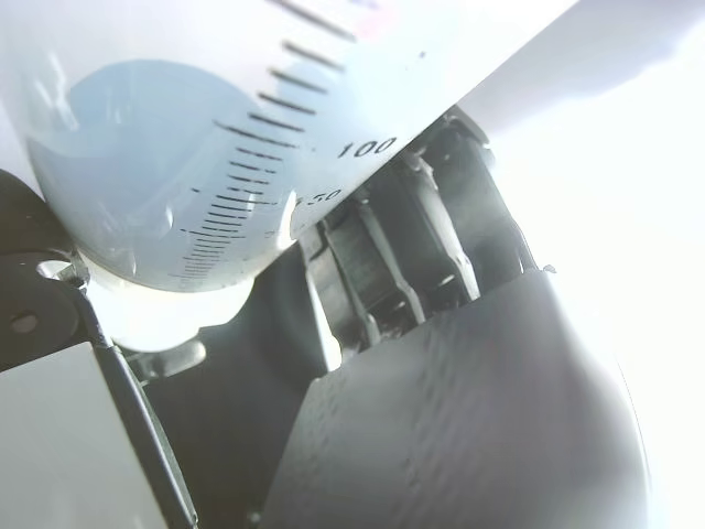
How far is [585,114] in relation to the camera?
0.267m

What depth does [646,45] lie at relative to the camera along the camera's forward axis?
232 mm

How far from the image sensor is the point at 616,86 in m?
0.251

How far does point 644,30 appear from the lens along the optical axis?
228mm
